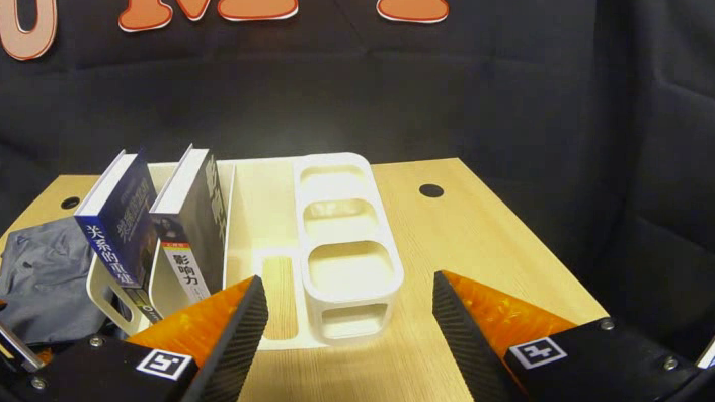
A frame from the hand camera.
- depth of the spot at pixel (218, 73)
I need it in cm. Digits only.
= 55.9
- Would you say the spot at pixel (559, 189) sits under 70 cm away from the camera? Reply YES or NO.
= NO
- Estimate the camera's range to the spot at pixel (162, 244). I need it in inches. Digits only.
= 10.6
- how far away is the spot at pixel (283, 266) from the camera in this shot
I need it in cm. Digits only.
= 51.8
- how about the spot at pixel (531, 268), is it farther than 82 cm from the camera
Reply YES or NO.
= NO
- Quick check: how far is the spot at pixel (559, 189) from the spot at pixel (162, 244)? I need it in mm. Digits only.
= 1111
